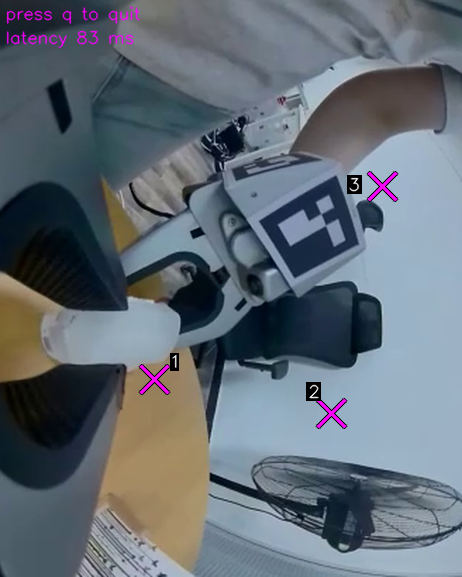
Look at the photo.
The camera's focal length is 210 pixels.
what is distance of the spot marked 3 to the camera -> Relative to the camera, the spot marked 3 sits at a depth of 65.7 inches.
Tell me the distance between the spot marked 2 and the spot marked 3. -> The spot marked 2 and the spot marked 3 are 76.5 inches apart.
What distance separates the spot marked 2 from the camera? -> Looking through the camera, the spot marked 2 is about 40.7 inches away.
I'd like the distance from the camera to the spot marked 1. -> The camera is separated from the spot marked 1 by 9.0 inches.
